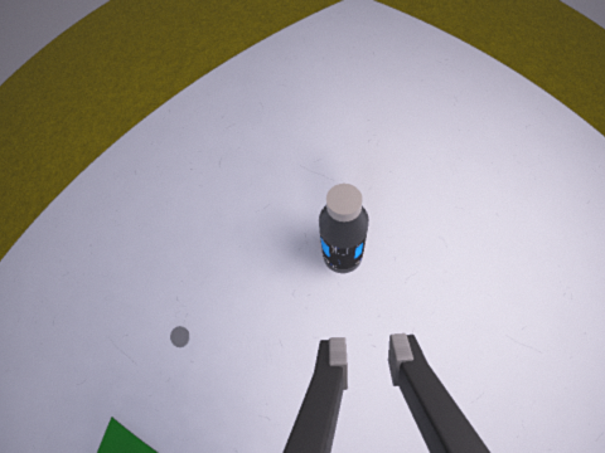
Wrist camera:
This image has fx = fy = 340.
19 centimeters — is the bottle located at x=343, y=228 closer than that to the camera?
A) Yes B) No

B

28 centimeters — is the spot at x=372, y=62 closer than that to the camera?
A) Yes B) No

B

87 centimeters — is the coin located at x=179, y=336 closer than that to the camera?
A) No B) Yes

B

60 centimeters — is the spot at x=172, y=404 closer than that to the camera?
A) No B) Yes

B

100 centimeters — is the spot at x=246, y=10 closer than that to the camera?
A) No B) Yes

A

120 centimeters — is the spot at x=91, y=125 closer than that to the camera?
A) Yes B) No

B

